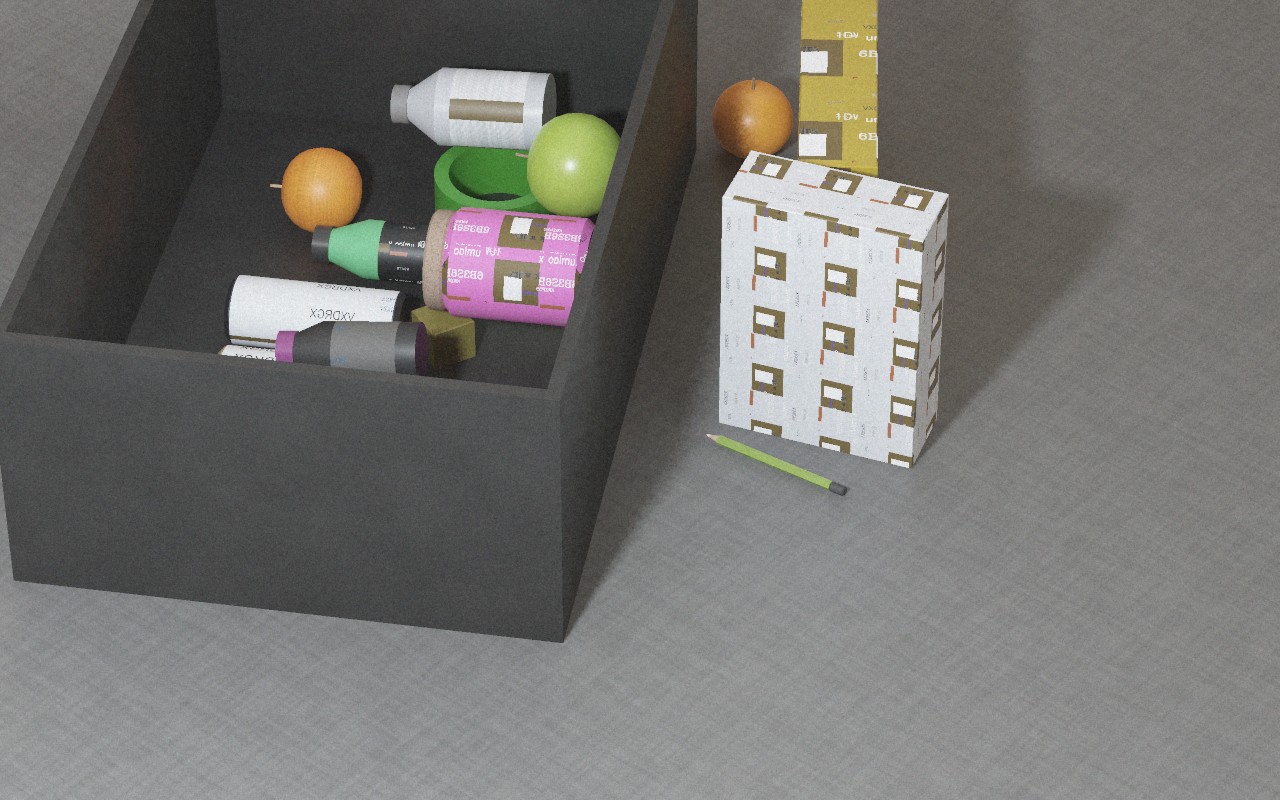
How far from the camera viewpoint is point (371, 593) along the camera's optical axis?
317.1cm

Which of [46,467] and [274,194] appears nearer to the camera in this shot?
[46,467]

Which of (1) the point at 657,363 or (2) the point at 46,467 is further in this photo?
(1) the point at 657,363

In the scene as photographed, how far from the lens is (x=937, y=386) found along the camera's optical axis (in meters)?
3.34

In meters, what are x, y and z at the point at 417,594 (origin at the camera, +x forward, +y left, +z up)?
(3.165, 0.157, -0.137)

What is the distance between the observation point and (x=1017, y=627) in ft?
10.45

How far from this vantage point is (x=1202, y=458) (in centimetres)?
332.9

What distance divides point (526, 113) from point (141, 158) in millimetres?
304

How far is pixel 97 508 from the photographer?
3.16 meters

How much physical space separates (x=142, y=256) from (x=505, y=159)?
305 mm

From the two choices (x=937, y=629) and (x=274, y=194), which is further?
(x=274, y=194)

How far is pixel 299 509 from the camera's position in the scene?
3.13 meters

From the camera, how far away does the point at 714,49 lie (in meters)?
3.74

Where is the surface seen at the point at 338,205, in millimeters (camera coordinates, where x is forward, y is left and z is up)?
(3498, 234, 151)

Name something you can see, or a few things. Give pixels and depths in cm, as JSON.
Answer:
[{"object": "jar", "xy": [504, 264], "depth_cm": 333.7}]

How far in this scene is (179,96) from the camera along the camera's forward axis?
351.7cm

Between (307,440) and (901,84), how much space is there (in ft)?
2.65

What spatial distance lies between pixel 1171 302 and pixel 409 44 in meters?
0.64
